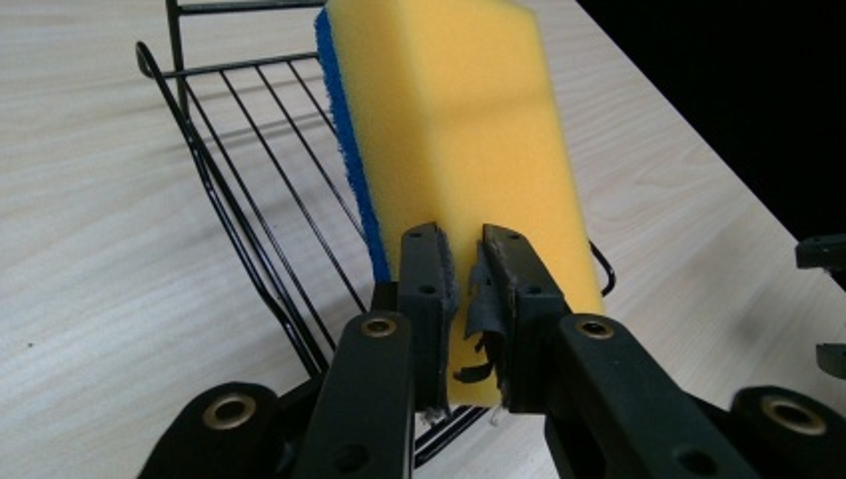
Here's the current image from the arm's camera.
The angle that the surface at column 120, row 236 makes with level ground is 0°.
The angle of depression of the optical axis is 54°.
